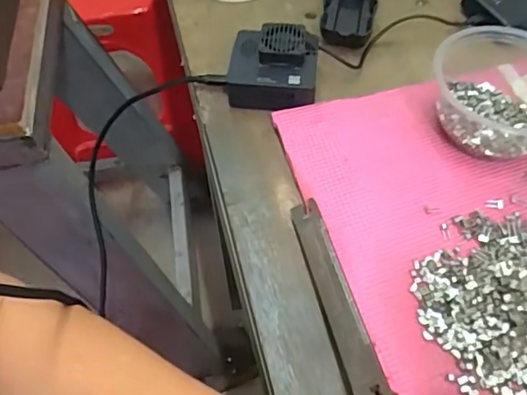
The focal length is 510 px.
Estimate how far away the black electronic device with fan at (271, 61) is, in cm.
46.6
